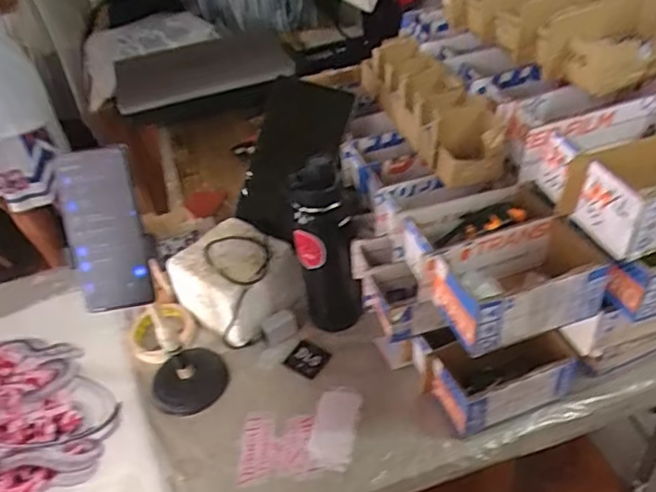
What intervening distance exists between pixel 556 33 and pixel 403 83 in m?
0.201

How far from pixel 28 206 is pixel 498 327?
1658mm

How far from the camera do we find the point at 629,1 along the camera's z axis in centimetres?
65.5

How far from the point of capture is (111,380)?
82.7 cm

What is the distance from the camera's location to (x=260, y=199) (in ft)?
2.853

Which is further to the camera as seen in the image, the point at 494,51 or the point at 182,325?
the point at 182,325

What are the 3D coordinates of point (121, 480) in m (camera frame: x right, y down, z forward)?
(-0.256, 0.291, 0.697)

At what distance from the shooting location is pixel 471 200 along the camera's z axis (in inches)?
26.94

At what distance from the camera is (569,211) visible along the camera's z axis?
0.621 metres

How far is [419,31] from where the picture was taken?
921mm

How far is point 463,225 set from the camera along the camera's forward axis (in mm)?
650

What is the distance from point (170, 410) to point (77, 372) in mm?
177

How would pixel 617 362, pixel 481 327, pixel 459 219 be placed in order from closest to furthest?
pixel 481 327 → pixel 459 219 → pixel 617 362

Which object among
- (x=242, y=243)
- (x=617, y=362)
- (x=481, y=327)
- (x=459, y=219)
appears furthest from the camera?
(x=242, y=243)

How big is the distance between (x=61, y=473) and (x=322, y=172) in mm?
508

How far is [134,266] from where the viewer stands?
0.587 m

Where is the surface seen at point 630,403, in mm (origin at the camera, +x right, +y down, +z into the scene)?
(388, 202, 721)

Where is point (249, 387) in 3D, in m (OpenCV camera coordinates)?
(-0.111, 0.200, 0.796)

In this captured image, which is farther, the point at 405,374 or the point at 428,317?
the point at 405,374

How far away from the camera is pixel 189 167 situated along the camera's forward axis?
4.445 ft

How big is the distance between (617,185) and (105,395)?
710 mm

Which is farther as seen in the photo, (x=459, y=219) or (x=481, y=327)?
(x=459, y=219)

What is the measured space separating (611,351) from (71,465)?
2.312ft
